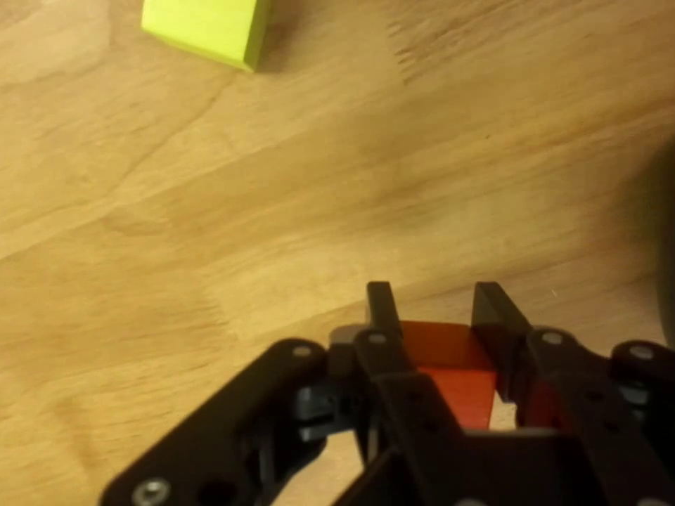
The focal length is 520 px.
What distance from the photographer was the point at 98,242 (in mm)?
226

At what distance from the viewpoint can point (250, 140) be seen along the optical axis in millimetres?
205

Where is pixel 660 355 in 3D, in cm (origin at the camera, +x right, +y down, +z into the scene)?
(7.3, 2.3, 11.7)

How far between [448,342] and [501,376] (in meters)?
0.019

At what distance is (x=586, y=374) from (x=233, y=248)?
6.09 inches

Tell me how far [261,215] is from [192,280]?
1.81 inches

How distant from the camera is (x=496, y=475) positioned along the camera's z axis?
0.080 meters

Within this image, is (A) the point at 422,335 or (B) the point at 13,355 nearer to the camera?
(A) the point at 422,335

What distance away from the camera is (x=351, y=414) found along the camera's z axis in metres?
0.121

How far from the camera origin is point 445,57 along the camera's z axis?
18.8 centimetres

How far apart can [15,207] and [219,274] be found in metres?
0.091

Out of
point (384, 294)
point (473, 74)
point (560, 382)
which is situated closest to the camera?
point (560, 382)

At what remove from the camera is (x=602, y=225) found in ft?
0.682

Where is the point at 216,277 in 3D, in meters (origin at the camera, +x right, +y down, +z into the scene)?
(-0.054, 0.011, 0.229)

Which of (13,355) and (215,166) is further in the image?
(13,355)

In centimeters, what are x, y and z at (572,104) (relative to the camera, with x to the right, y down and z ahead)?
(8.7, -5.5, 19.1)

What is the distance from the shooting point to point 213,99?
0.655ft

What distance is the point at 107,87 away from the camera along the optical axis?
0.658 ft

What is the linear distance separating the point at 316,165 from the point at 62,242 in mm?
119

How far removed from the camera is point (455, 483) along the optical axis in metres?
0.073

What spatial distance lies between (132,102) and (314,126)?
72 mm

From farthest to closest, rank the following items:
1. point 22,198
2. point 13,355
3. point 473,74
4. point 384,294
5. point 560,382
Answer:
point 13,355, point 22,198, point 473,74, point 384,294, point 560,382

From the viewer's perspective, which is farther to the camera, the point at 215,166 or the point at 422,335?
the point at 215,166
